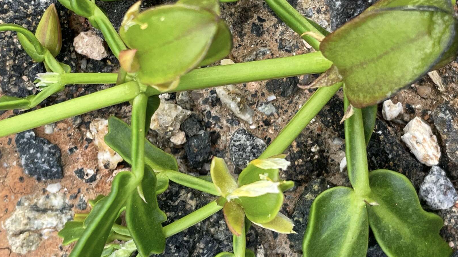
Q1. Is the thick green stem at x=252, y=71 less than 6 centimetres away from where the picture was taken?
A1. No.

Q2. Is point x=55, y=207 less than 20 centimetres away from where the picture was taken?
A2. Yes.

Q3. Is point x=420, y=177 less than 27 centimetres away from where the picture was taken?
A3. Yes.

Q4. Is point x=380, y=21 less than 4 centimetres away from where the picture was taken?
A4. No.

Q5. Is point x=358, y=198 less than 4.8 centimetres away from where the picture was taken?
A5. No.

